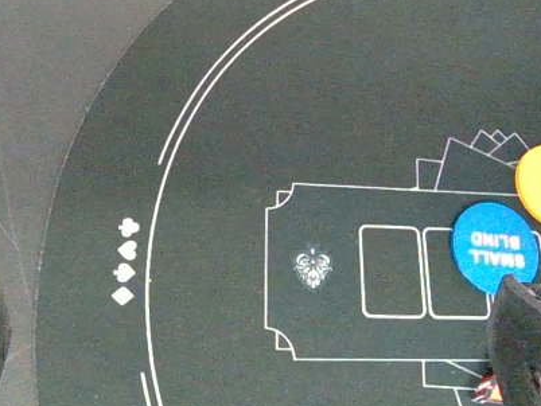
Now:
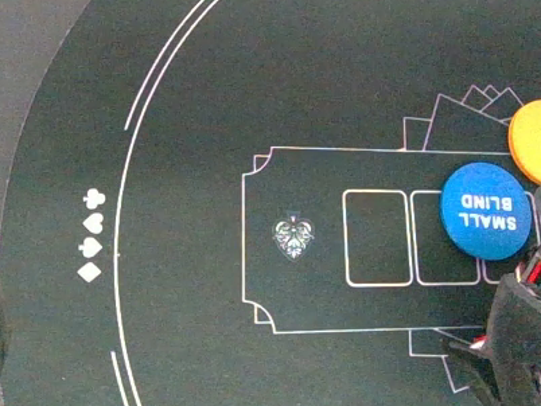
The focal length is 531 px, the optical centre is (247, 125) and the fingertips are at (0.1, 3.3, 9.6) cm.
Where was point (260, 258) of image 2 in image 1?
[281, 288]
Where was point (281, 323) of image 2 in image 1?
[301, 350]
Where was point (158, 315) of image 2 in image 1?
[185, 338]
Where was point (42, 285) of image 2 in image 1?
[78, 307]
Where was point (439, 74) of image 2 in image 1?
[449, 119]
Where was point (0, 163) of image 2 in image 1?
[44, 191]
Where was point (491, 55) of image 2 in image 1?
[499, 103]
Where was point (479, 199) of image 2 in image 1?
[488, 238]
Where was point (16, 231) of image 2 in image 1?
[57, 255]
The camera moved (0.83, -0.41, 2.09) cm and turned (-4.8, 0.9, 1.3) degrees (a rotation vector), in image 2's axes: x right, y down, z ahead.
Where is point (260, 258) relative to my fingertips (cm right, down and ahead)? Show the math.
Match in image 1: (281, 288)
Lens distortion: small
With the camera's turn undone = (281, 288) rotated by (4.8, -0.9, -1.3) degrees = (275, 240)
Disparity in y = 240 − 258 = -18 px
Pixels from centre = 240 − 125 = 115 px
Depth = (focal length × move down − pixels from centre × move ahead) / disparity = (531 × (-0.41) − 115 × 2.09) / (-18) = (-217.71 − 240.35) / (-18) = -458.06 / (-18) = 25.4 cm
Right of the camera = (x − centre x) × depth / focal length = (260 − 247) × 25.4 / 531 = 0.6 cm
Down from the camera = (y − centre y) × depth / focal length = (258 − 125) × 25.4 / 531 = 6.4 cm
Offset = (right, down, depth) − fingertips = (0.6, 6.4, 25.4) − (0.1, 3.3, 9.6) = (0.5, 3.1, 15.8) cm
Between the fingers? no
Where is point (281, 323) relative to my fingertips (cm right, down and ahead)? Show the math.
Match in image 1: (301, 350)
Lens distortion: small
With the camera's turn undone = (301, 350) rotated by (4.8, -0.9, -1.3) degrees = (295, 298)
Disparity in y = 298 − 323 = -25 px
Pixels from centre = 298 − 125 = 173 px
Depth = (focal length × move down − pixels from centre × move ahead) / disparity = (531 × (-0.41) − 173 × 2.09) / (-25) = (-217.71 − 361.57) / (-25) = -579.28 / (-25) = 23.2 cm
Right of the camera = (x − centre x) × depth / focal length = (281 − 247) × 23.2 / 531 = 1.5 cm
Down from the camera = (y − centre y) × depth / focal length = (323 − 125) × 23.2 / 531 = 8.7 cm
Offset = (right, down, depth) − fingertips = (1.5, 8.7, 23.2) − (0.1, 3.3, 9.6) = (1.4, 5.4, 13.6) cm
Between the fingers? no
